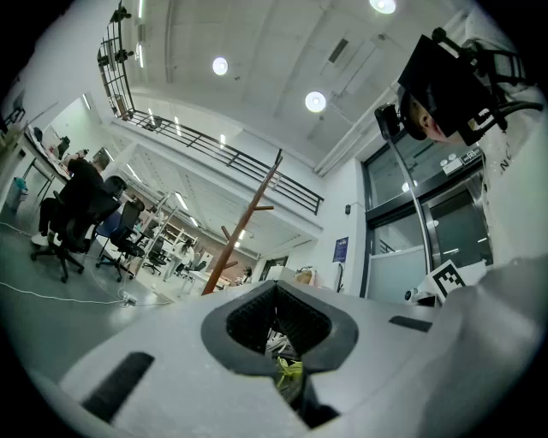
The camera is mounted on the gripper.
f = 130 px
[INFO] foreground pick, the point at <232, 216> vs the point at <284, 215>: The point at <284, 215>
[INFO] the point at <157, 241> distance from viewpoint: 3.44 m
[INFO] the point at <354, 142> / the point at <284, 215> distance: 2.86 m
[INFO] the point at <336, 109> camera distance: 2.74 m
